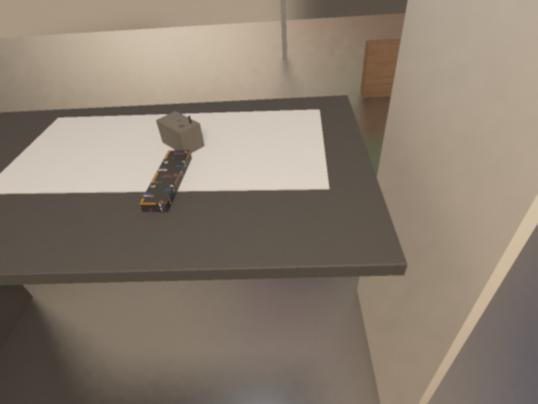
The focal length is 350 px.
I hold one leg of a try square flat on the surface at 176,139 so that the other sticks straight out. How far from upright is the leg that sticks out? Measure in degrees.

89

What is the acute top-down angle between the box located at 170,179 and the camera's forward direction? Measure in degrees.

8

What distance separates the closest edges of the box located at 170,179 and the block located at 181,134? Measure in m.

0.008

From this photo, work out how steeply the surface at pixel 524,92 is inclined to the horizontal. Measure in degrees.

90

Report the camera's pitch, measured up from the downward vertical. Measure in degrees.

49

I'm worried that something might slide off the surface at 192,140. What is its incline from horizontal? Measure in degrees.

90

